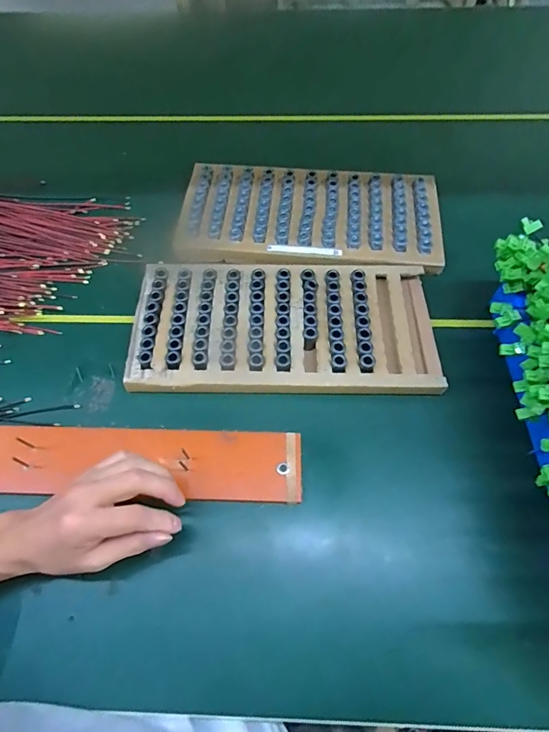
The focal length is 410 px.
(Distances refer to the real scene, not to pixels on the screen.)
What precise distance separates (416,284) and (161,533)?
0.425 metres

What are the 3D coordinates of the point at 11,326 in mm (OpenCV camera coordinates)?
(-341, -53, 519)

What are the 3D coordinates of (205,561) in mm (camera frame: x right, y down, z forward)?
(-77, 211, 446)

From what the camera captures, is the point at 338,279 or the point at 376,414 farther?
the point at 338,279

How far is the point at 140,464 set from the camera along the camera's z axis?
0.363m

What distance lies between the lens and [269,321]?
493 mm

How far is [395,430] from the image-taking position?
0.473 meters

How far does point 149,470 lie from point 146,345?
0.549 feet

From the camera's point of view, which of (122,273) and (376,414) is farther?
(122,273)

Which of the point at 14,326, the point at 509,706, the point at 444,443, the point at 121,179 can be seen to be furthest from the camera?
the point at 121,179

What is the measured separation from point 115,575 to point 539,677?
1.266 ft

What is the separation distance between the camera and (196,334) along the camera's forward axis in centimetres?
48.3

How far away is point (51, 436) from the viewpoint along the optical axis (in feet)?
1.456

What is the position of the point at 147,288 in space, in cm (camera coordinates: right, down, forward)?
(-16.5, -10.0, 52.0)

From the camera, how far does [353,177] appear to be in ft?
2.023

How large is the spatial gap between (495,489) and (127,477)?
1.198ft

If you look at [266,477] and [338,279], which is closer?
[266,477]

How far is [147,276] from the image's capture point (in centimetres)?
52.5

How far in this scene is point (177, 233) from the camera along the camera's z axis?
58.2 cm

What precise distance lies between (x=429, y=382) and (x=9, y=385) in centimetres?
48.6

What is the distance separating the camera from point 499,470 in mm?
441

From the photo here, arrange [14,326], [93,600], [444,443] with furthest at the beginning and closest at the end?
[14,326]
[444,443]
[93,600]

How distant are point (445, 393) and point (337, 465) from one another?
0.487ft
